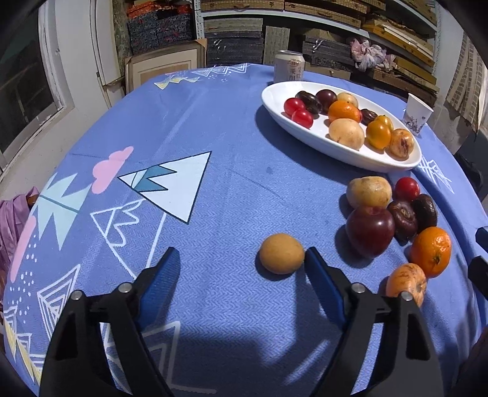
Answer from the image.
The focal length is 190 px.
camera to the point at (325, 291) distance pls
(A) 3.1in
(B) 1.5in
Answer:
A
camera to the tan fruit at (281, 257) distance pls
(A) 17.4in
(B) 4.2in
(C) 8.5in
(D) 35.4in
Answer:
B
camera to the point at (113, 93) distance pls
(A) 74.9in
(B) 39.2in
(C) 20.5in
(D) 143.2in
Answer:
B
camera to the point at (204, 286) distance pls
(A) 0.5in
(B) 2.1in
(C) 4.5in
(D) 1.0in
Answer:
C
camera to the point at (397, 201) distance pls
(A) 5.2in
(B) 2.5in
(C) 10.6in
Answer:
A
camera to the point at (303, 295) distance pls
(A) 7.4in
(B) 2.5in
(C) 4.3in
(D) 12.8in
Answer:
C
